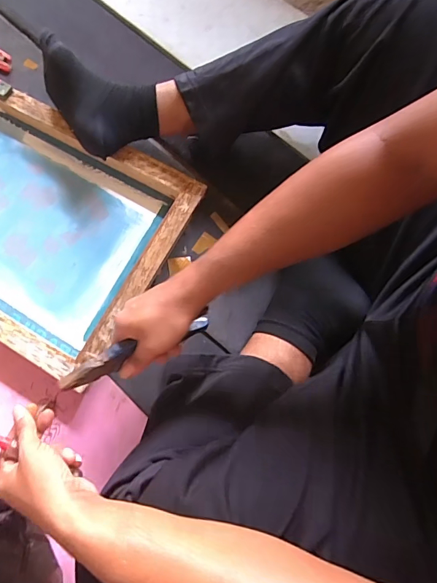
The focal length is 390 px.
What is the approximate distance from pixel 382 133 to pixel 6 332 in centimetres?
51.6

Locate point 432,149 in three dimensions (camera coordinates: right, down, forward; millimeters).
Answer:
(168, -122, 353)

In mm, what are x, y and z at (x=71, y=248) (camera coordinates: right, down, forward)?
(-243, -73, 599)

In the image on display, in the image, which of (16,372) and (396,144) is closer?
(396,144)

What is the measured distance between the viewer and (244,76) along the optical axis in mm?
559

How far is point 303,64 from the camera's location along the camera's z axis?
1.832ft

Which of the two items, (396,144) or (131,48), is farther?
(131,48)

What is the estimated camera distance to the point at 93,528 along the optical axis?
0.372 meters

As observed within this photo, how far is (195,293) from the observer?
0.431 meters

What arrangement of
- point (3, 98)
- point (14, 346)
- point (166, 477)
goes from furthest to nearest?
point (3, 98) → point (14, 346) → point (166, 477)

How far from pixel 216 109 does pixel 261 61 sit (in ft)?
0.298

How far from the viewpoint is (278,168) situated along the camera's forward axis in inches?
26.91

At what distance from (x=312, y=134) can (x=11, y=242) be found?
0.538 m

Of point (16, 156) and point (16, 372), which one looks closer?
point (16, 372)

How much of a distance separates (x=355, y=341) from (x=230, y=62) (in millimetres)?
422

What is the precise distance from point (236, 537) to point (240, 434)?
0.104 m

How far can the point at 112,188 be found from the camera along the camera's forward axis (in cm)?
63.6

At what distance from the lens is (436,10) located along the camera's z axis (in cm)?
51.1

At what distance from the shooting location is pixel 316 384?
531 millimetres

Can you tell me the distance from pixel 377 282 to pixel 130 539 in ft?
1.369

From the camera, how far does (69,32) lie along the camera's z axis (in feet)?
2.409

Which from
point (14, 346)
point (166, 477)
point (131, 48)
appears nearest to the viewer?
point (166, 477)

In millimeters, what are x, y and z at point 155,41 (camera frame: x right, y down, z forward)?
(-129, -512, 722)
